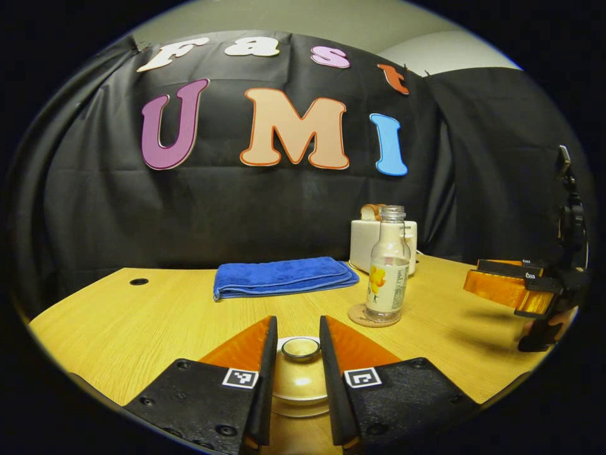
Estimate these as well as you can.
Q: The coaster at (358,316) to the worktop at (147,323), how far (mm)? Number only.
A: 354
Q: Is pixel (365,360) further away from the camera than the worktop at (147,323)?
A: No
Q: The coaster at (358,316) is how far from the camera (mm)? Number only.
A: 294
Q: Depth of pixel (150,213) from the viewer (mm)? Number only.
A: 499
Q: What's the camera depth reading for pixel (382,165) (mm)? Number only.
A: 664
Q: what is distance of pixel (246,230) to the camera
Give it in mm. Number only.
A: 589
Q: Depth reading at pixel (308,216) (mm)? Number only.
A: 631
